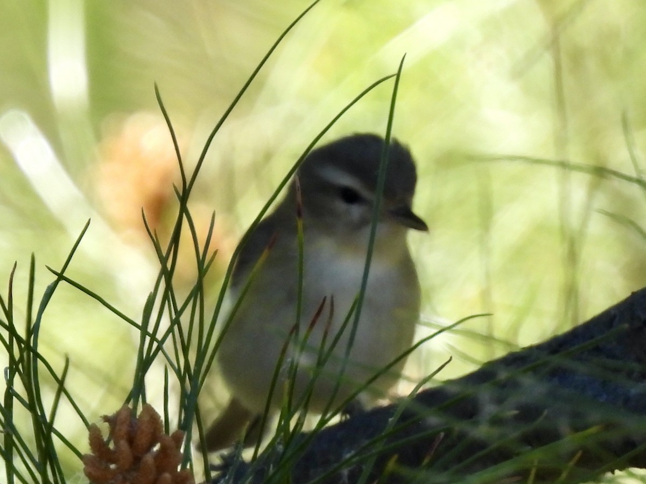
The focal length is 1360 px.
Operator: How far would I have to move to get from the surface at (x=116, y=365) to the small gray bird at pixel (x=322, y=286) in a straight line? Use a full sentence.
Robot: Between the surface at (x=116, y=365) and the small gray bird at pixel (x=322, y=286), the distance is 6.5 cm.
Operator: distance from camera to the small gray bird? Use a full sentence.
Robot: The picture puts the small gray bird at a depth of 35.9 cm.
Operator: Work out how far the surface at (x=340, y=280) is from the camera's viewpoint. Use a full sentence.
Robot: The surface at (x=340, y=280) sits 35.9 cm from the camera.
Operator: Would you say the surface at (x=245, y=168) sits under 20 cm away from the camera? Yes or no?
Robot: no
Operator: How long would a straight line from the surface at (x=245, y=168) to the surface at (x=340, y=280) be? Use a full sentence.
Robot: Measured point to point, the surface at (x=245, y=168) and the surface at (x=340, y=280) are 5.7 cm apart.
